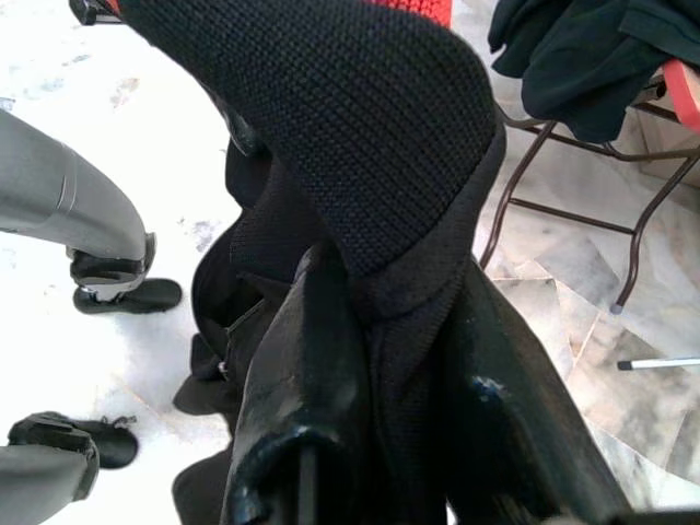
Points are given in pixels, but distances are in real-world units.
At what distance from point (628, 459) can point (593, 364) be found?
0.222 metres

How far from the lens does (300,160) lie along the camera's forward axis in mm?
60

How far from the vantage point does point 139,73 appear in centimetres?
103.5

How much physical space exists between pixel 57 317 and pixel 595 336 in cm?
121.3

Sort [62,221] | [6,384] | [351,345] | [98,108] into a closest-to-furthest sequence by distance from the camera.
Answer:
[351,345]
[62,221]
[6,384]
[98,108]

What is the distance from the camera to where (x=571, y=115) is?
0.603 m

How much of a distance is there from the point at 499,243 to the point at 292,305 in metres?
1.138

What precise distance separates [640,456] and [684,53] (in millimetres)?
955

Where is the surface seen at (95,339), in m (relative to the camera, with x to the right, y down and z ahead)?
(-0.467, 0.149, 0.804)

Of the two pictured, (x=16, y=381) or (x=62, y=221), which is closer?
(x=62, y=221)

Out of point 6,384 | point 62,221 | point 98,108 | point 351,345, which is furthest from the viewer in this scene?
point 98,108

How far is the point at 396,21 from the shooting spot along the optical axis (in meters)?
0.055

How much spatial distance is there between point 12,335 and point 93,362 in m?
0.142

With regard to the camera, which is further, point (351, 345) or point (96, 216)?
point (96, 216)

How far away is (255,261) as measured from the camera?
12.0cm

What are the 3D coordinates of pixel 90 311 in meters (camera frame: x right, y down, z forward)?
(-0.477, 0.096, 0.803)

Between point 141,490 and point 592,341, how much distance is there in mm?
1055

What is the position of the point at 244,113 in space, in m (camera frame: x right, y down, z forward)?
(-0.015, -0.020, 0.062)

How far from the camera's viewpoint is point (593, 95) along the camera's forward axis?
575 mm

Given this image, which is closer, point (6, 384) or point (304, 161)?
point (304, 161)

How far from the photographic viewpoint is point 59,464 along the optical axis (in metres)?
0.415

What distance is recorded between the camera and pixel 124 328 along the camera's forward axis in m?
0.824

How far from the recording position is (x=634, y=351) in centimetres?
115.6
